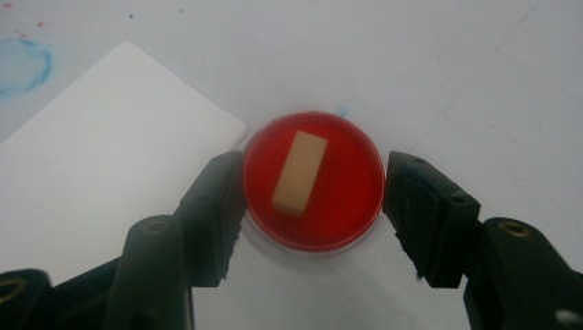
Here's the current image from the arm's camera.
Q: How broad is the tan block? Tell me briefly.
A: Something like 0.016 meters.
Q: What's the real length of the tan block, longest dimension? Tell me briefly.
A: It measures roughly 0.038 meters.
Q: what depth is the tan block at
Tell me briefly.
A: Somewhere near 0.133 meters.
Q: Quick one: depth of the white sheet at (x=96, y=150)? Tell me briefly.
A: It's 0.172 meters away.
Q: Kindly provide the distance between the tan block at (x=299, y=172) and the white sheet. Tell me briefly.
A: Close to 0.122 meters.
